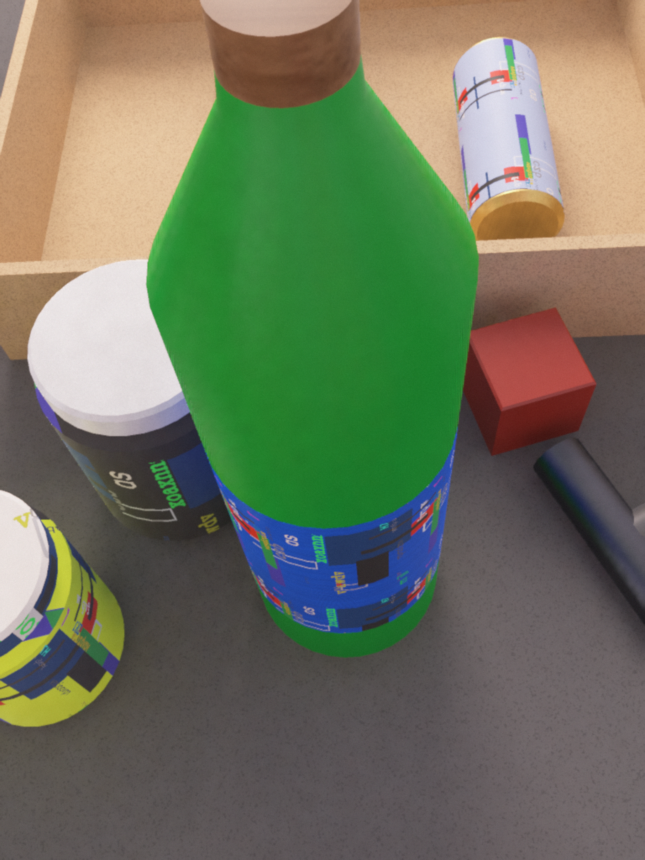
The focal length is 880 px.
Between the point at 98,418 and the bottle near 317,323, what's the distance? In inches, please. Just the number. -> 6.7
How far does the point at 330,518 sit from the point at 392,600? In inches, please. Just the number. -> 3.8
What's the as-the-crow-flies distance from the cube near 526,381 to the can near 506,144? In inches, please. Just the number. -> 6.0
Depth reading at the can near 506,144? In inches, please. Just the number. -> 19.4
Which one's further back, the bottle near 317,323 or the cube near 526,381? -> cube
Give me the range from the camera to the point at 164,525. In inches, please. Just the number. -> 16.7
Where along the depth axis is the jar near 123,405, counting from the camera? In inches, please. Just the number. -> 13.6
